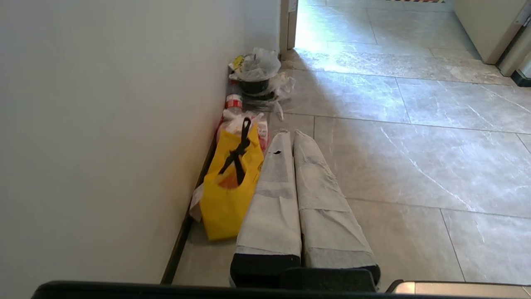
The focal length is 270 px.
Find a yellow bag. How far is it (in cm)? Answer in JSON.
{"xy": [238, 156], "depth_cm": 71.4}
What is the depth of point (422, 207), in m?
0.878
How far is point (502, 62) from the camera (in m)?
1.449
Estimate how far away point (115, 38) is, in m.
0.431
